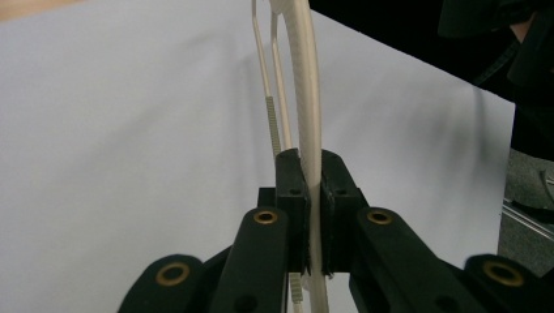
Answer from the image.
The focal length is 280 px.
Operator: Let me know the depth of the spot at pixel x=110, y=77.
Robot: 26.6 centimetres
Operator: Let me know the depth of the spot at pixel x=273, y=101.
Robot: 28.7 centimetres
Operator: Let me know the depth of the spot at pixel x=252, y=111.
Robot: 27.0 centimetres
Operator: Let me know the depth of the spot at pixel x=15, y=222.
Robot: 17.5 centimetres
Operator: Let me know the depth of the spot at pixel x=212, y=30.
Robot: 34.6 centimetres
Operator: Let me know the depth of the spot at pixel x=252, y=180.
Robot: 22.3 centimetres
